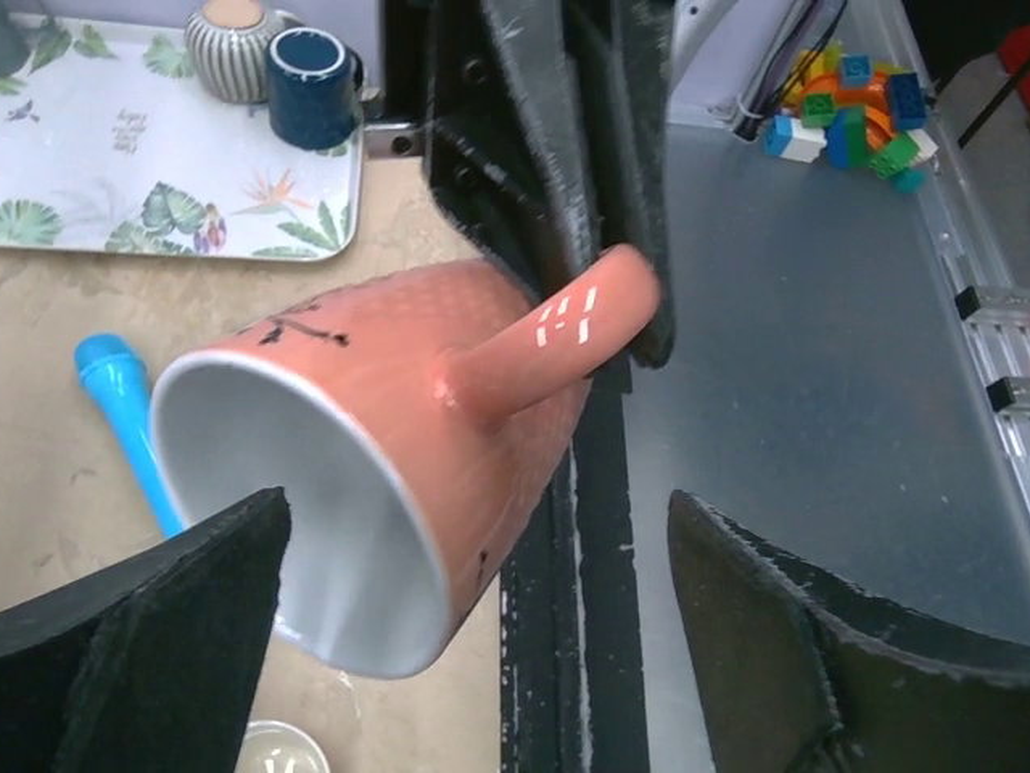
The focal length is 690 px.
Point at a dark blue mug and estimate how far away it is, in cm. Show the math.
Location: (311, 63)
Opposite edges: (267, 89), (356, 89)
Size in the image = 356 - 267 = 89 px
Actual size: about 8.5 cm
Distance from the camera = focal length * actual size / size in the image = 690 * 8.5 / 89 = 65.9 cm
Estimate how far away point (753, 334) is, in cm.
69.9
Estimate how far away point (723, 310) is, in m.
0.71
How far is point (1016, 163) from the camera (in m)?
2.19
